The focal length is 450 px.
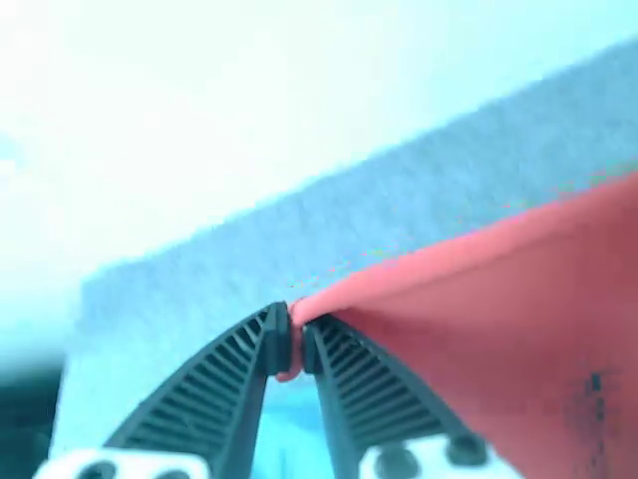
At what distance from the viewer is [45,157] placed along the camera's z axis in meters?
0.490

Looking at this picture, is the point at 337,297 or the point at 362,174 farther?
the point at 362,174

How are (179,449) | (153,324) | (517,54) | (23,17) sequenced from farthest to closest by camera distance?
1. (153,324)
2. (517,54)
3. (23,17)
4. (179,449)

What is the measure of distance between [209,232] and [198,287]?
0.262 feet

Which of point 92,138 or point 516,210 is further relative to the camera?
point 92,138

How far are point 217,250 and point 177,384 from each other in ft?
1.544

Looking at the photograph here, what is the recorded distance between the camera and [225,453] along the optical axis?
3.18 inches

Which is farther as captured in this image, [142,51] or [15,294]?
[15,294]

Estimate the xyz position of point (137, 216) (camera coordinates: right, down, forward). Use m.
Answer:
(-0.226, -0.030, 0.567)

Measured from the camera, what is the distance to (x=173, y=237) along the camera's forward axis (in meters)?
0.593

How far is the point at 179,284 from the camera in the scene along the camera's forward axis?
1.818ft

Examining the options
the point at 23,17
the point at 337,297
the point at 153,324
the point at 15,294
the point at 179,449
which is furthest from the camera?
the point at 15,294

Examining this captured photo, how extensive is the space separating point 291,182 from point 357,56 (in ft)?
0.547

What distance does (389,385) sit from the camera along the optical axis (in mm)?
96

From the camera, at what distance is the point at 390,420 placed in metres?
0.086

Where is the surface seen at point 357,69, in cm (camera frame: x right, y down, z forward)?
(4.0, -17.0, 44.9)

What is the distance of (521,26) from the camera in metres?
0.432

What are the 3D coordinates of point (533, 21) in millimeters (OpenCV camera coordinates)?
(206, -208, 429)

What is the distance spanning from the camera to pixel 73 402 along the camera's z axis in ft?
1.741

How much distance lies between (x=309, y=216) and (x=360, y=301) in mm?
392

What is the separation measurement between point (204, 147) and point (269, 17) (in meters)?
0.159

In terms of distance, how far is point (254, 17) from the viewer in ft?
1.318

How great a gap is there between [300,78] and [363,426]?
41.4 cm
